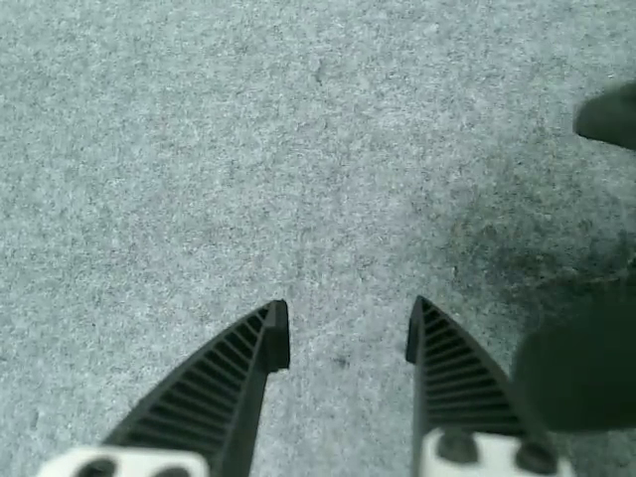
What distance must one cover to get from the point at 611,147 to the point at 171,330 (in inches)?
11.70

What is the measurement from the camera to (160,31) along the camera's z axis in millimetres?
353

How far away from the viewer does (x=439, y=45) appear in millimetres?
307

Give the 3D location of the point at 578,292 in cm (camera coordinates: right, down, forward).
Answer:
(14.9, 3.0, 25.6)

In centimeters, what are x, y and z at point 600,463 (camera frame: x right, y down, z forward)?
(15.0, 11.8, 23.5)

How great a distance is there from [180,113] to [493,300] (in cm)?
25.1

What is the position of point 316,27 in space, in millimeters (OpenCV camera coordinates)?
(0, -154, 328)

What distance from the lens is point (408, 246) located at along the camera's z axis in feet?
0.917

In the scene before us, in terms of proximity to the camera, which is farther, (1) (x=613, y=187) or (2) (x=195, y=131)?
(2) (x=195, y=131)

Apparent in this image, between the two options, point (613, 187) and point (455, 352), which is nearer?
point (455, 352)

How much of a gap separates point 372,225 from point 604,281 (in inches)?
5.33

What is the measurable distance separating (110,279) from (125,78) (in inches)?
6.20

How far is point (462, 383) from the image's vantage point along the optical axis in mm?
97

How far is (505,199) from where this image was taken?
27.5 cm

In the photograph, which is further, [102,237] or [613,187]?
[102,237]

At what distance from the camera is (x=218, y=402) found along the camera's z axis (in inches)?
3.68

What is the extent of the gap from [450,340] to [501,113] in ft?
0.731

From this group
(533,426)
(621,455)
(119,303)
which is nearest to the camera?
(533,426)

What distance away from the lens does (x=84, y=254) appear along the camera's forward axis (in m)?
0.321

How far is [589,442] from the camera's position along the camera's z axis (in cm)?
23.8

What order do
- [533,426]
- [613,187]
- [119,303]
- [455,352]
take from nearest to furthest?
[533,426] < [455,352] < [613,187] < [119,303]

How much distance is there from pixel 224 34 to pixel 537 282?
279mm

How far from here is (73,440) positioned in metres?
0.292
